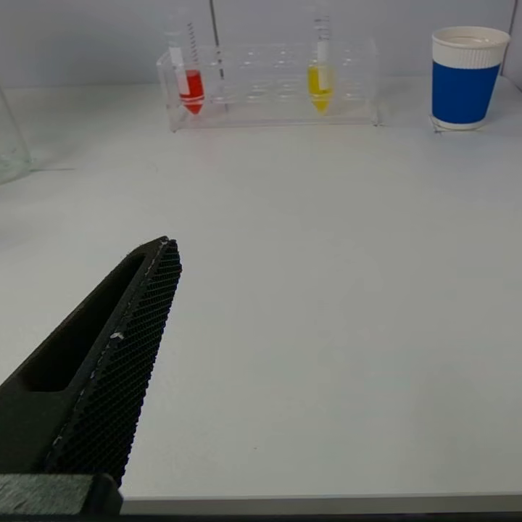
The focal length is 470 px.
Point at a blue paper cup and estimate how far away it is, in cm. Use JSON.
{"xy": [470, 48], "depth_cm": 45.2}
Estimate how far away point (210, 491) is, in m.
0.21
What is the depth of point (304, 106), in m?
0.54
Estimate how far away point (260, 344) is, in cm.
28.1
